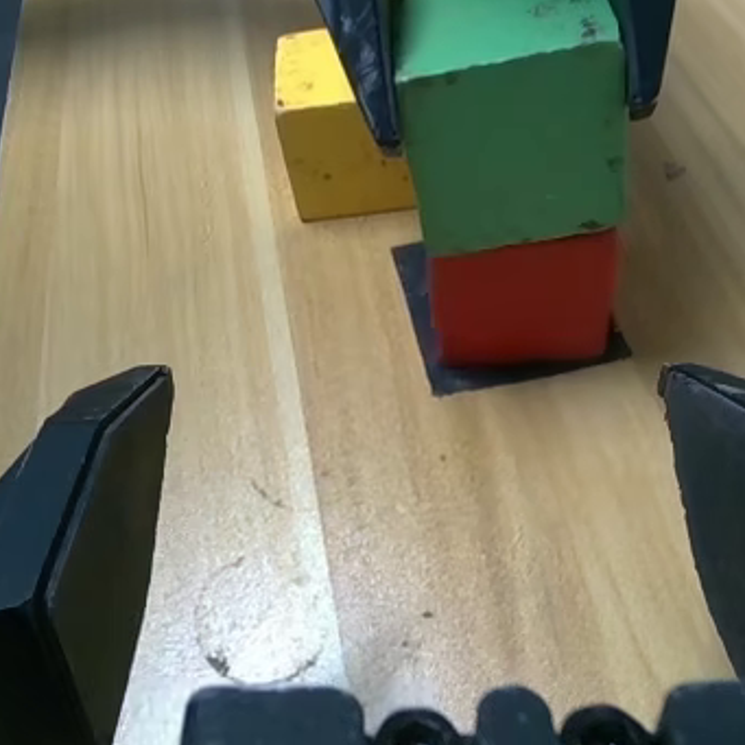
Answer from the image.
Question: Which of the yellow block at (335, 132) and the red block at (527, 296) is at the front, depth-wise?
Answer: the red block

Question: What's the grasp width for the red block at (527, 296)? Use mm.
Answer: 41 mm

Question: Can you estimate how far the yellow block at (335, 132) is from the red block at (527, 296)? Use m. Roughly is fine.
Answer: 0.07 m

